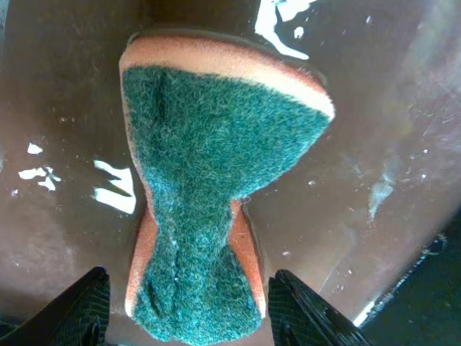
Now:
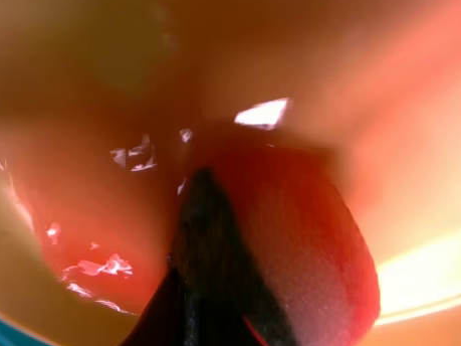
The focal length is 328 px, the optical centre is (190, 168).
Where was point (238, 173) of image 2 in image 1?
out of view
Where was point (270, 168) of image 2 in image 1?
out of view
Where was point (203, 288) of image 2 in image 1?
on the gripper
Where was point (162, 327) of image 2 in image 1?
on the gripper
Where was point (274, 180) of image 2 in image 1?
out of view
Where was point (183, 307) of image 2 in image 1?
on the gripper
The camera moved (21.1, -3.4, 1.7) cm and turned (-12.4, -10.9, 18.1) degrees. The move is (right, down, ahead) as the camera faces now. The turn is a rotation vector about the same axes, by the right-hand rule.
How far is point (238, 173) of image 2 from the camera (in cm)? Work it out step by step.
In image 1: out of view, so can't triangulate
Estimated depth ≈ 8.8 cm
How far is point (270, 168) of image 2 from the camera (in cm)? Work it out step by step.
In image 1: out of view, so can't triangulate
Estimated depth ≈ 8.8 cm
